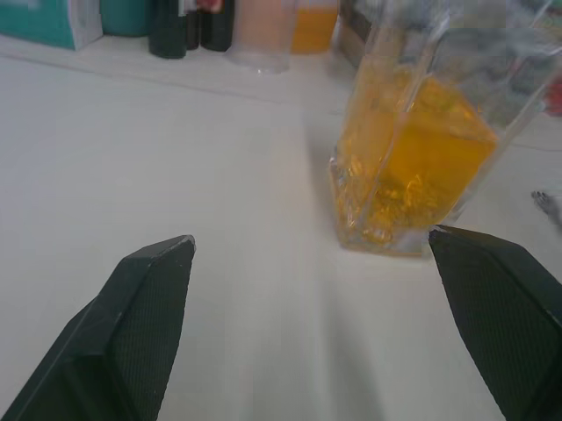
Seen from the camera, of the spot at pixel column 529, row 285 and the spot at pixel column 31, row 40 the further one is the spot at pixel column 31, row 40.
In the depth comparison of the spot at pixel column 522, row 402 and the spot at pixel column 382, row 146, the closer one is the spot at pixel column 522, row 402.
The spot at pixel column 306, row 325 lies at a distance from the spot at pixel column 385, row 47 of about 142 mm.
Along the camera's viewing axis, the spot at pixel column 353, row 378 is 136 mm out.
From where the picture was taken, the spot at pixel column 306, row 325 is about 151 mm away.
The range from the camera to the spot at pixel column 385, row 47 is 176 mm.
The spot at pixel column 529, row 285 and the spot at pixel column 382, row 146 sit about 111 mm from each other.
